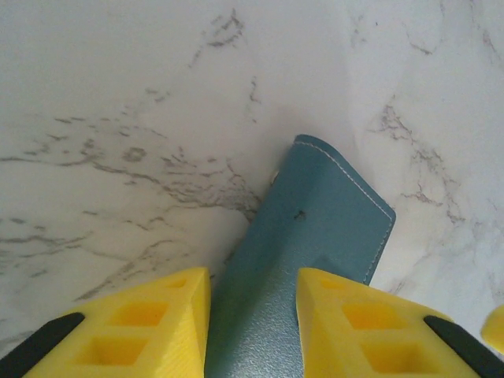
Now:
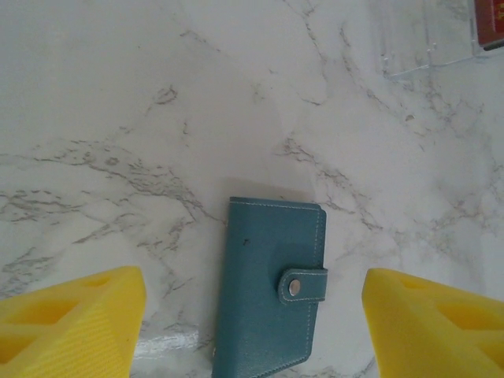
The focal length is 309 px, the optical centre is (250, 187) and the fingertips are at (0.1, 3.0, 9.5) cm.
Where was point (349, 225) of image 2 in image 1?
[434, 221]
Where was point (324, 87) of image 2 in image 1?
[438, 24]
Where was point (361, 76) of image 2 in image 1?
[482, 10]
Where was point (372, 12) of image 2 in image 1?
out of view
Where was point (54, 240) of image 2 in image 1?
[40, 301]
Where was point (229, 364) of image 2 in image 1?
out of view
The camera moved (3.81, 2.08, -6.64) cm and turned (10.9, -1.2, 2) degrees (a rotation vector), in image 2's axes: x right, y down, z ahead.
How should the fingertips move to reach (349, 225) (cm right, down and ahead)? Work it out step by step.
Same point in image 1: (434, 221)
Lens distortion: small
Corrected for the turn = (434, 221) rotated by (-10.9, 1.2, -2) degrees = (452, 276)
Parallax in x = 452 − 349 = 103 px
Pixels from centre = 452 − 250 = 202 px
Depth = (focal length × move right − pixels from centre × move ahead) ÷ parallax = (309 × 3.81 − 202 × (-6.64)) ÷ 103 = (1177.29 − (-1341.28)) ÷ 103 = 2518.57 ÷ 103 = 24.5 cm
Right of the camera = (x − centre x) × depth ÷ focal length = (349 − 250) × 24.5 ÷ 309 = 7.8 cm
Down from the camera = (y − centre y) × depth ÷ focal length = (225 − 187) × 24.5 ÷ 309 = 3.0 cm
Offset = (right, down, depth) − fingertips = (7.8, 3.0, 24.5) − (0.1, 3.0, 9.5) = (7.7, 0.0, 15.0) cm
If I closed now, would that point be between the fingertips? no
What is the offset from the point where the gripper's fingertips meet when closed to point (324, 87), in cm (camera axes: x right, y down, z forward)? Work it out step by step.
Same point in image 1: (438, 24)
Lens distortion: small
Corrected for the turn = (438, 24) rotated by (-10.9, 1.2, -2) degrees = (427, 86)
Parallax in x = 427 − 324 = 103 px
Pixels from centre = 427 − 250 = 177 px
Depth = (focal length × move right − pixels from centre × move ahead) ÷ parallax = (309 × 3.81 − 177 × (-6.64)) ÷ 103 = (1177.29 − (-1175.28)) ÷ 103 = 2352.57 ÷ 103 = 22.8 cm
Right of the camera = (x − centre x) × depth ÷ focal length = (324 − 250) × 22.8 ÷ 309 = 5.5 cm
Down from the camera = (y − centre y) × depth ÷ focal length = (87 − 187) × 22.8 ÷ 309 = -7.4 cm
Offset = (right, down, depth) − fingertips = (5.5, -7.4, 22.8) − (0.1, 3.0, 9.5) = (5.4, -10.4, 13.3) cm
If I closed now, would that point be between the fingertips? no
